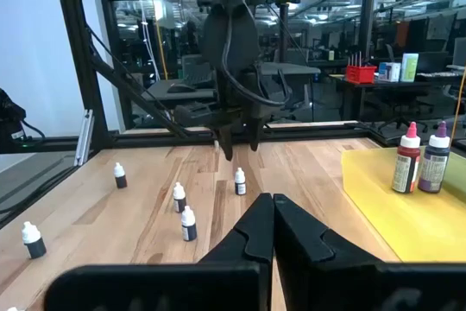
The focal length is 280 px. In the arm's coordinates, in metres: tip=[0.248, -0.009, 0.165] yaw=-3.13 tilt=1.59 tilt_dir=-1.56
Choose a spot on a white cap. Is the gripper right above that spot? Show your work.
White cap: at (31, 233)
Where the gripper would land: below the image
Error right in the image ≈ -0.270 m
Error up in the image ≈ 0.185 m
Image right, in the arm's axes = (cos(yaw), sin(yaw)) = (cos(-3.13), sin(-3.13)) = (-1.000, -0.012)
Image up, in the arm's axes = (-sin(yaw), cos(yaw)) = (0.012, -1.000)
Move = error right × image right + error up × image up = -0.270 × (-1.000, -0.012) + 0.185 × (0.012, -1.000) = (0.272, -0.182) m
Target = tip + move = (0.248, -0.009) + (0.272, -0.182) = (0.520, -0.191) m
Distance to move = √(0.272² + (-0.182)²) = 0.327 m
Lined up (within 0.02 m)? 0.327 ≥ 0.02, so no
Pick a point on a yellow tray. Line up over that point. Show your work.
Yellow tray: at (456, 225)
Where the gripper would land: below the image
Error right in the image ≈ 0.275 m
Error up in the image ≈ 0.239 m
Image right, in the arm's axes = (cos(yaw), sin(yaw)) = (cos(-3.13), sin(-3.13)) = (-1.000, -0.012)
Image up, in the arm's axes = (-sin(yaw), cos(yaw)) = (0.012, -1.000)
Move = error right × image right + error up × image up = 0.275 × (-1.000, -0.012) + 0.239 × (0.012, -1.000) = (-0.272, -0.242) m
Target = tip + move = (0.248, -0.009) + (-0.272, -0.242) = (-0.024, -0.251) m
Distance to move = √((-0.272)² + (-0.242)²) = 0.364 m
Already lined up (within 0.02 m)? 0.364 ≥ 0.02, so no
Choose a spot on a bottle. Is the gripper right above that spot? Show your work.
Bottle: at (409, 148)
Where the gripper would land: below the image
Error right in the image ≈ 0.247 m
Error up in the image ≈ 0.333 m
Image right, in the arm's axes = (cos(yaw), sin(yaw)) = (cos(-3.13), sin(-3.13)) = (-1.000, -0.012)
Image up, in the arm's axes = (-sin(yaw), cos(yaw)) = (0.012, -1.000)
Move = error right × image right + error up × image up = 0.247 × (-1.000, -0.012) + 0.333 × (0.012, -1.000) = (-0.243, -0.336) m
Target = tip + move = (0.248, -0.009) + (-0.243, -0.336) = (0.005, -0.345) m
Distance to move = √((-0.243)² + (-0.336)²) = 0.415 m
Lined up (within 0.02 m)? 0.415 ≥ 0.02, so no
